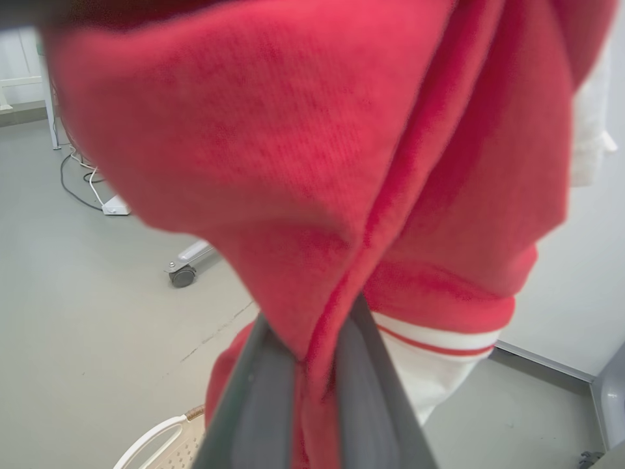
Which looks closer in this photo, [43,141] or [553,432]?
[553,432]

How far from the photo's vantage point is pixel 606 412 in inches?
20.91

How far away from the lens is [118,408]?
1.868 ft

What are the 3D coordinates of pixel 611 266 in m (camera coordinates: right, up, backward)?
(0.484, -0.051, -0.491)

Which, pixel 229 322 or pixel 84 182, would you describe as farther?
pixel 84 182

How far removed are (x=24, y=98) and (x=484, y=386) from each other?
8.937ft

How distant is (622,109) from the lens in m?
0.405

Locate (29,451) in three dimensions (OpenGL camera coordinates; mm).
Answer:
(-460, -353, -495)

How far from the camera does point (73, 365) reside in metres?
0.636

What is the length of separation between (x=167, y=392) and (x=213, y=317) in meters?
0.196

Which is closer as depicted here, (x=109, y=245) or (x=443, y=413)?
(x=443, y=413)

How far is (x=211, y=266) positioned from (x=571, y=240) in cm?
83.9

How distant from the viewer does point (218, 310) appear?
2.572 feet

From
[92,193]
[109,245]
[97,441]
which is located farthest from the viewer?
[92,193]

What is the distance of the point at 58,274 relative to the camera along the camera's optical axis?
86.2 centimetres

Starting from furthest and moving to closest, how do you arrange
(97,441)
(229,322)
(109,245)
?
(109,245), (229,322), (97,441)

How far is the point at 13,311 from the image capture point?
74.2cm

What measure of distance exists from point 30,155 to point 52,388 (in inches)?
61.12

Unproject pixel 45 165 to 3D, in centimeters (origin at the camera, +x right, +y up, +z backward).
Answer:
(-126.7, 32.6, -148.7)

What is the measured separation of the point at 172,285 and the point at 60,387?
1.045 feet

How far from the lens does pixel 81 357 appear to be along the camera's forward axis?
2.139 feet

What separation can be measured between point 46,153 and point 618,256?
2243 mm

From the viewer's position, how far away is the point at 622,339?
20.77 inches
